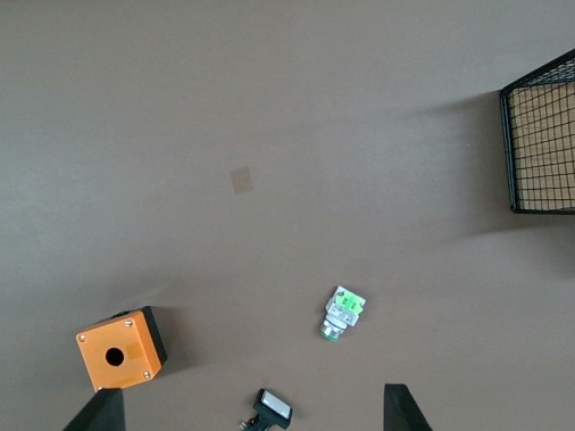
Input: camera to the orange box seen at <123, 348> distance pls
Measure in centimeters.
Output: 50.8cm
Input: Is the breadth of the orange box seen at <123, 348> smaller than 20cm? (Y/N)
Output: Y
